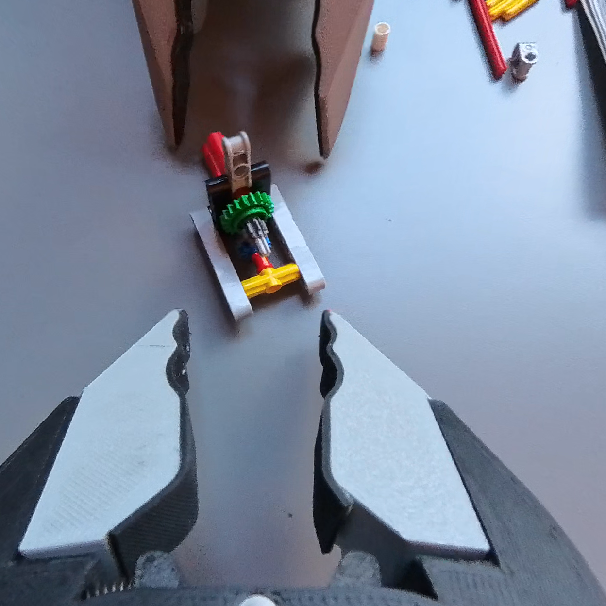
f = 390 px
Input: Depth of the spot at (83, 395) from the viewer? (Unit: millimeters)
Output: 85
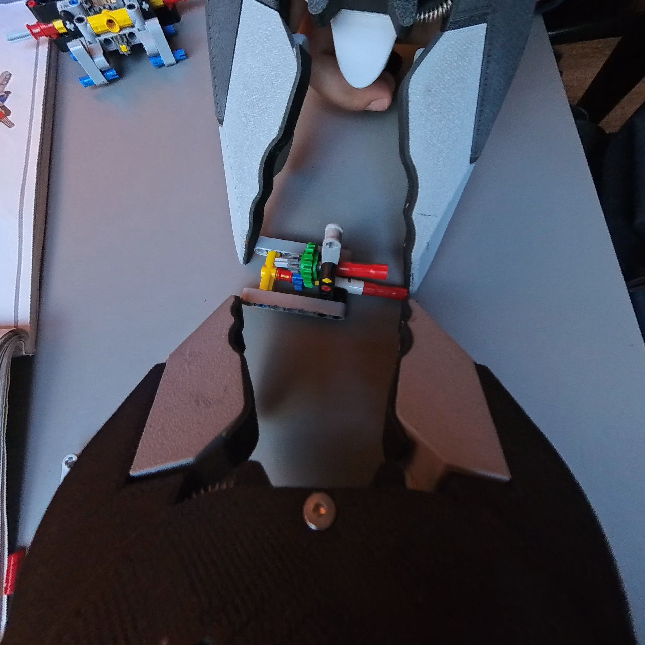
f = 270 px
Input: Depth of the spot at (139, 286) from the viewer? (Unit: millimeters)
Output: 156
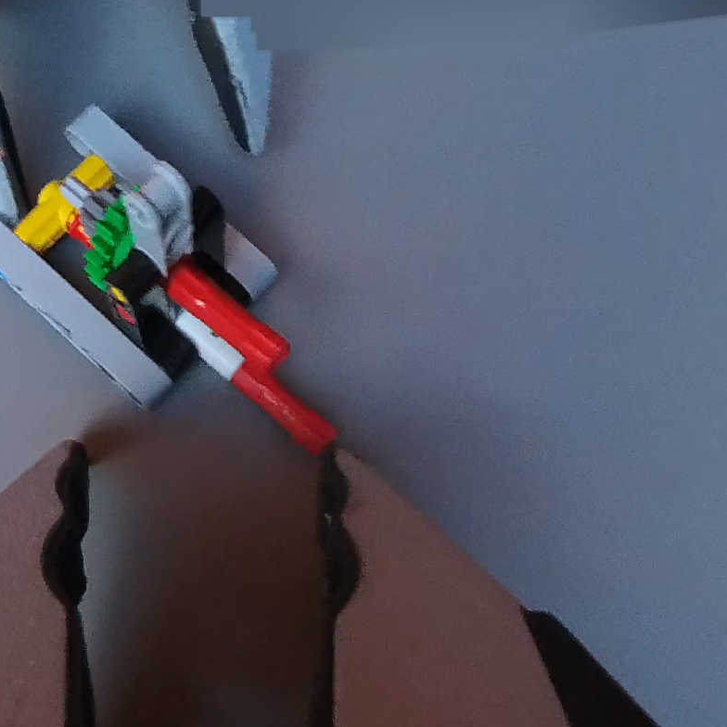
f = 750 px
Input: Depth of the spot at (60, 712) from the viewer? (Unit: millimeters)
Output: 67
